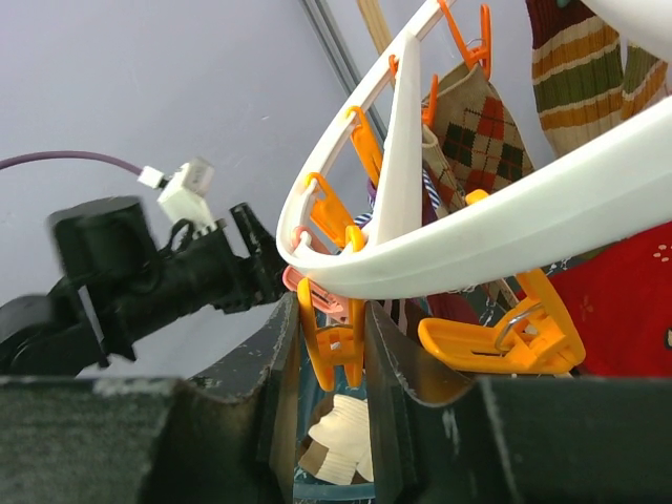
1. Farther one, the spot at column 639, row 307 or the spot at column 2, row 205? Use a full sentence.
From the camera's viewpoint, the farther of the spot at column 639, row 307 and the spot at column 2, row 205 is the spot at column 2, row 205.
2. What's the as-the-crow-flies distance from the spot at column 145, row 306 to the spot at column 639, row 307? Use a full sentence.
As the crow flies, the spot at column 145, row 306 to the spot at column 639, row 307 is 44.3 cm.
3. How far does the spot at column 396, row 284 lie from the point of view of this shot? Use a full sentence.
Seen from the camera, the spot at column 396, row 284 lies at a depth of 12.6 cm.
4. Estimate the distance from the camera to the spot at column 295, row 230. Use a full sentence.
The distance from the camera to the spot at column 295, row 230 is 20.0 cm.
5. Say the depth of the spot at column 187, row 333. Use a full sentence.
The spot at column 187, row 333 appears at a camera distance of 73.6 cm.
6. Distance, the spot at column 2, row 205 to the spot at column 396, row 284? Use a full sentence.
A string stretched from the spot at column 2, row 205 to the spot at column 396, row 284 would measure 61.8 cm.
